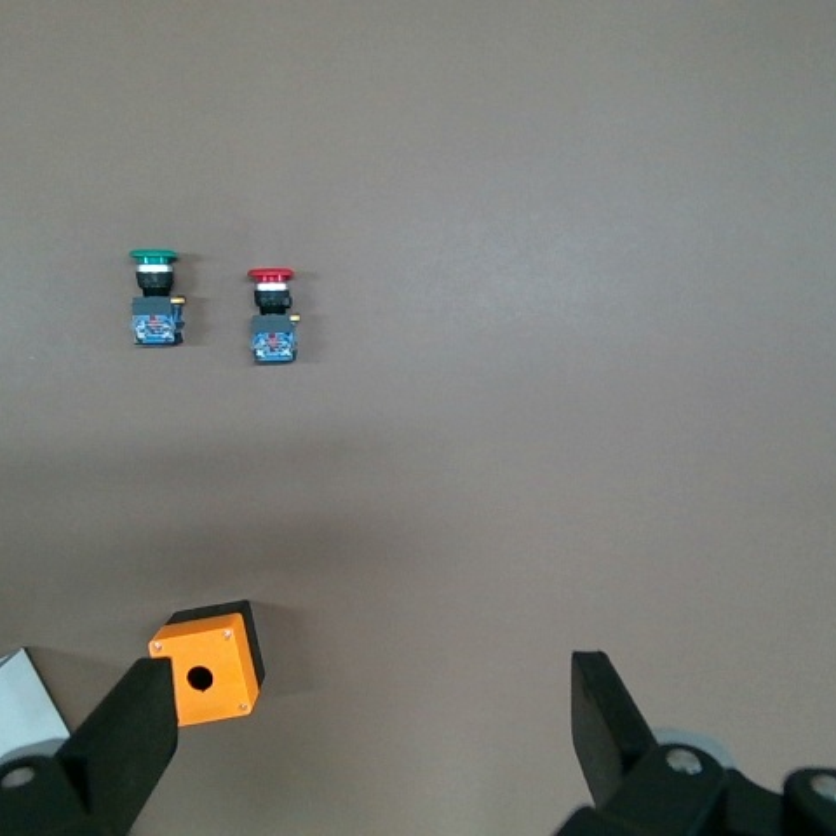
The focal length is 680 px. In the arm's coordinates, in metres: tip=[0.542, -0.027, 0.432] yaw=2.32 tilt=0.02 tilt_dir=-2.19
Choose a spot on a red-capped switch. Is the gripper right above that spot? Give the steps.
Red-capped switch: at (272, 314)
Where the gripper would land: (403, 439)
Error right in the picture ≈ -0.108 m
Error up in the picture ≈ 0.110 m
Picture right, in the arm's axes = (cos(yaw), sin(yaw)) = (cos(2.32), sin(2.32)) = (-0.681, 0.732)
Picture up, in the arm's axes = (-sin(yaw), cos(yaw)) = (-0.732, -0.681)
Move = error right × picture right + error up × picture up = -0.108 × (-0.681, 0.732) + 0.110 × (-0.732, -0.681) = (-0.007, -0.154) m
New position = tip + move = (0.542, -0.027) + (-0.007, -0.154) = (0.535, -0.181) m
Length of the move = √((-0.007)² + (-0.154)²) = 0.154 m
Lined up (within 0.02 m)? 0.154 ≥ 0.02, so no
